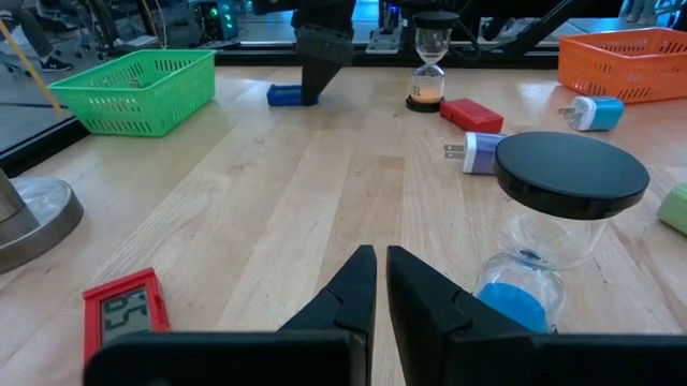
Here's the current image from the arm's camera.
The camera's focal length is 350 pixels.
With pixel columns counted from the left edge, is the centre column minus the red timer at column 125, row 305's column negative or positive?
positive
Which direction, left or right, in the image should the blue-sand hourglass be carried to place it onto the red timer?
left
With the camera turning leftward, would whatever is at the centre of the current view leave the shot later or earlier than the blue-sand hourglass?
later
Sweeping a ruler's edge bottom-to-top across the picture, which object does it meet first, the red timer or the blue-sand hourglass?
the red timer
